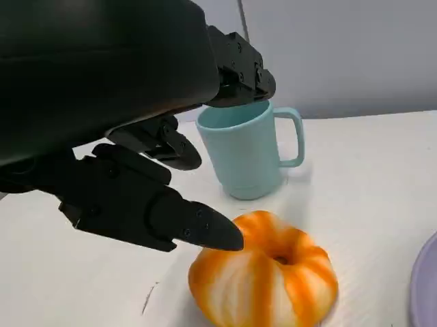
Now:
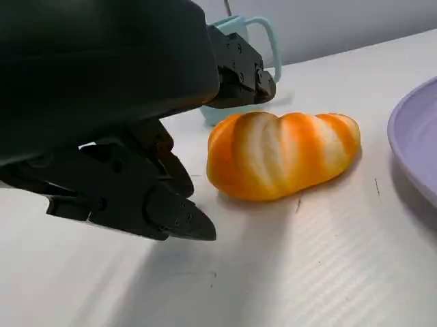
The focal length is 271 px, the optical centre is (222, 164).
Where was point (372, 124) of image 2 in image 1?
[390, 241]
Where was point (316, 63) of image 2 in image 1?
[336, 125]
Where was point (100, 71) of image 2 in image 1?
on the gripper
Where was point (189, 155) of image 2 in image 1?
hidden
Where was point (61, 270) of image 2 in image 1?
out of view
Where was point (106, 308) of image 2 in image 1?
out of view
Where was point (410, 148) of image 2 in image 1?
[428, 305]
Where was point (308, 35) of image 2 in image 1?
[330, 91]
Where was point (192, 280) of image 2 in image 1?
out of view
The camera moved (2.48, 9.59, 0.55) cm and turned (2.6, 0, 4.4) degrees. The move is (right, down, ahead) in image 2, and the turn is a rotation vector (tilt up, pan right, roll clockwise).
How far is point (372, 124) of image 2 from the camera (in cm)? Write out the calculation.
Match in image 1: (390, 241)
Lens distortion: small
With the camera's turn undone = (390, 241) rotated by (-2.6, 0, -4.4) degrees = (398, 241)
Disparity in y = 241 - 124 = 117 px
Pixels from centre = 241 - 164 = 77 px
Depth = (focal length · move down - pixels from centre · move ahead) / disparity = (271 · 9.59 - 77 · 0.55) / 117 = (2598.89 - 42.35) / 117 = 2556.54 / 117 = 21.9 cm
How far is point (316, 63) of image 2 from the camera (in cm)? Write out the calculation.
Match in image 1: (336, 125)
Lens distortion: small
With the camera's turn undone = (336, 125) rotated by (-2.6, 0, -4.4) degrees = (332, 129)
Disparity in y = 129 - 63 = 66 px
Pixels from centre = 129 - 164 = -35 px
Depth = (focal length · move down - pixels from centre · move ahead) / disparity = (271 · 9.59 - (-35) · 0.55) / 66 = (2598.89 - (-19.25)) / 66 = 2618.14 / 66 = 39.7 cm
